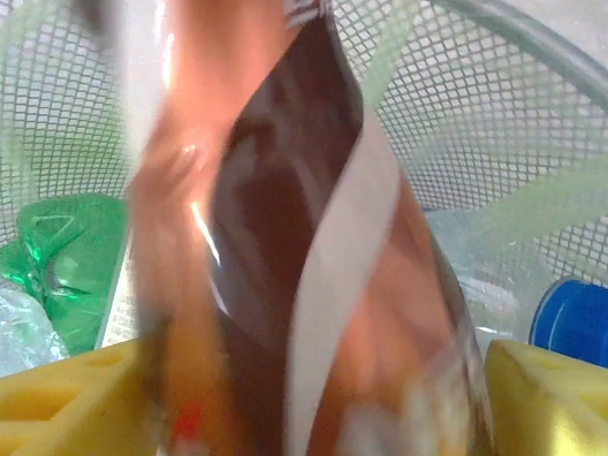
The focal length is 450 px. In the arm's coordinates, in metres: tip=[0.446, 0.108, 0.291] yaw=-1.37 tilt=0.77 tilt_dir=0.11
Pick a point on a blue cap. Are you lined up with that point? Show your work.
Blue cap: at (591, 326)
Going straight down, the gripper lands at: (327, 361)
Error right in the picture ≈ 0.071 m
Error up in the picture ≈ 0.008 m
Picture right, in the arm's axes = (cos(yaw), sin(yaw)) = (cos(-1.37), sin(-1.37)) = (0.199, -0.980)
Picture up, in the arm's axes = (-sin(yaw), cos(yaw)) = (0.980, 0.199)
Move = error right * picture right + error up * picture up = 0.071 * (0.199, -0.980) + 0.008 * (0.980, 0.199) = (0.022, -0.068) m
Goal = tip + move = (0.446, 0.108) + (0.022, -0.068) = (0.468, 0.040) m
Distance to move = sqrt(0.022^2 + (-0.068)^2) = 0.071 m
Lined up (within 0.02 m)? 0.071 >= 0.02, so no
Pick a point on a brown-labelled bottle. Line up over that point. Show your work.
Brown-labelled bottle: at (290, 222)
Going straight down, the gripper lands at: (327, 361)
Error right in the picture ≈ -0.009 m
Error up in the picture ≈ 0.020 m
Picture right, in the arm's axes = (cos(yaw), sin(yaw)) = (cos(-1.37), sin(-1.37)) = (0.199, -0.980)
Picture up, in the arm's axes = (-sin(yaw), cos(yaw)) = (0.980, 0.199)
Move = error right * picture right + error up * picture up = -0.009 * (0.199, -0.980) + 0.020 * (0.980, 0.199) = (0.018, 0.013) m
Goal = tip + move = (0.446, 0.108) + (0.018, 0.013) = (0.464, 0.121) m
Distance to move = sqrt(0.018^2 + 0.013^2) = 0.022 m
Lined up before moving (within 0.02 m)? 0.022 >= 0.02, so no
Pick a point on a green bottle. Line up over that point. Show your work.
Green bottle: at (65, 257)
Going straight down, the gripper lands at: (327, 361)
Error right in the picture ≈ -0.088 m
Error up in the picture ≈ 0.031 m
Picture right, in the arm's axes = (cos(yaw), sin(yaw)) = (cos(-1.37), sin(-1.37)) = (0.199, -0.980)
Picture up, in the arm's axes = (-sin(yaw), cos(yaw)) = (0.980, 0.199)
Move = error right * picture right + error up * picture up = -0.088 * (0.199, -0.980) + 0.031 * (0.980, 0.199) = (0.013, 0.092) m
Goal = tip + move = (0.446, 0.108) + (0.013, 0.092) = (0.459, 0.200) m
Distance to move = sqrt(0.013^2 + 0.092^2) = 0.093 m
Lined up before moving (within 0.02 m)? 0.093 >= 0.02, so no
